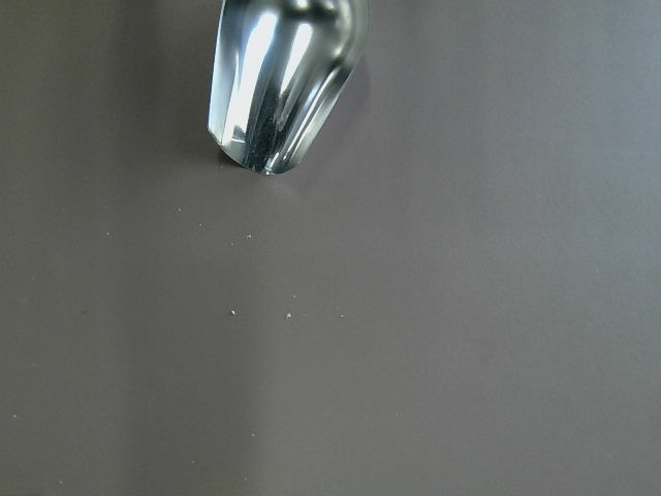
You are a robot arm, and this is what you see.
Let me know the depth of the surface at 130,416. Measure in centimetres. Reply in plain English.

The surface at 130,416 appears at a camera distance of 33.9 centimetres.

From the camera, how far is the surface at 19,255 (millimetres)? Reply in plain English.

In camera coordinates, the surface at 19,255 has a depth of 344 millimetres.

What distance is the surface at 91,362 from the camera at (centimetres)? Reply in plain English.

In this image, the depth of the surface at 91,362 is roughly 34.1 centimetres.

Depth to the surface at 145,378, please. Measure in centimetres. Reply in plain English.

In camera coordinates, the surface at 145,378 has a depth of 34.0 centimetres.

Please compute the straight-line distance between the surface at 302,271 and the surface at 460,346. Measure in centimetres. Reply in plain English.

The real-world distance between the surface at 302,271 and the surface at 460,346 is approximately 12.5 centimetres.

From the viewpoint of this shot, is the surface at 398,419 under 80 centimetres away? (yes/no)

yes

